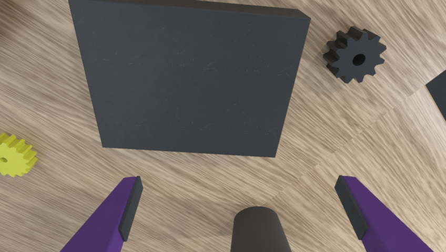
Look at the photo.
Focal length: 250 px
Prompt: How far is the gear at x=350, y=50 displaced sideways from the gripper fingers? A rough figure will do. Tell me briefly.
Response: 94 millimeters right, more or less.

Prompt: Report the distance the gear at x=350, y=50 lies ahead of the fingertips along the gripper's heading. A rough figure will do. Answer in a sentence.
Response: The gear at x=350, y=50 is 110 millimeters ahead.

